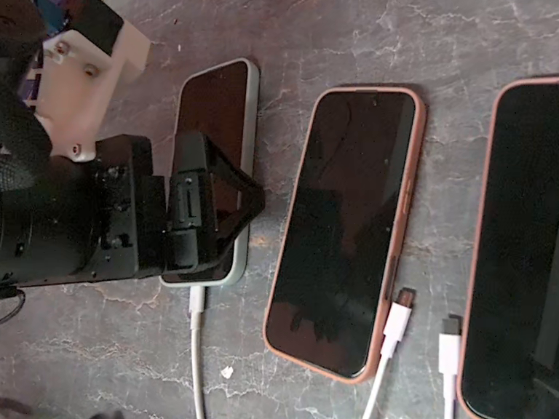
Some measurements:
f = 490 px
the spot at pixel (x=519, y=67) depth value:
23.6 centimetres
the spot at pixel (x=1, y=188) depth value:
20.5 centimetres
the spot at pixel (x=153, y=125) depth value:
42.2 centimetres
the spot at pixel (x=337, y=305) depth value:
26.6 centimetres
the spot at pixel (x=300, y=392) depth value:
28.2 centimetres
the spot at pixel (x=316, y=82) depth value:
32.0 centimetres
